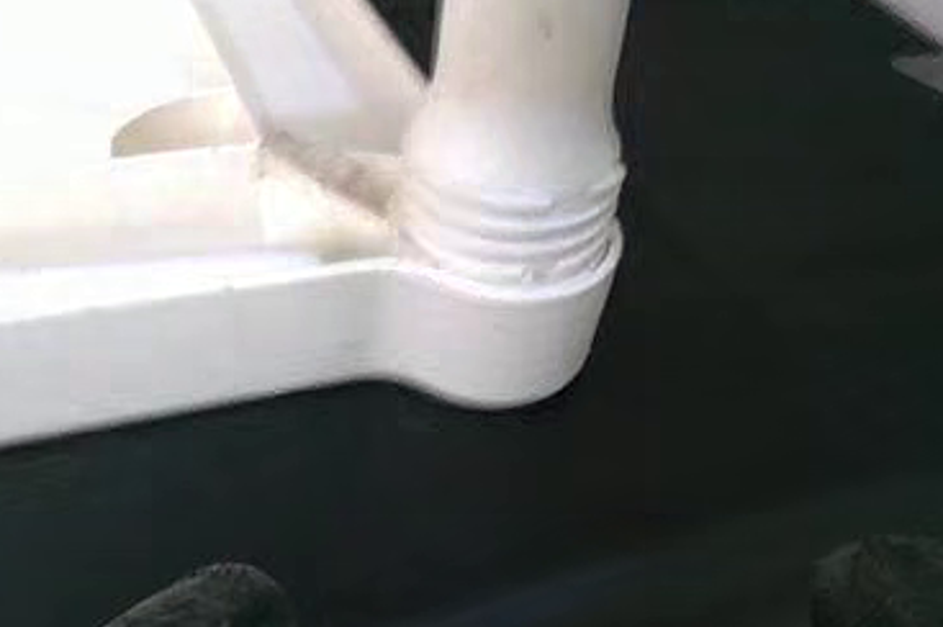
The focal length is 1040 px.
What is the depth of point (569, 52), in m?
0.20
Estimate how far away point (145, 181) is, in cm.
23.8
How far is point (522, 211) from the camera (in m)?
0.21
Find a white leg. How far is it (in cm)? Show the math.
Position in the image: (512, 145)
Edges: (438, 63), (612, 79)
Size in pixels = √((612 - 438)² + (79 - 63)²) = 175 px
True size ≈ 3.5 cm
Distance from the camera = focal length · true size / size in pixels = 1040 · 3.5 / 175 = 20.8 cm
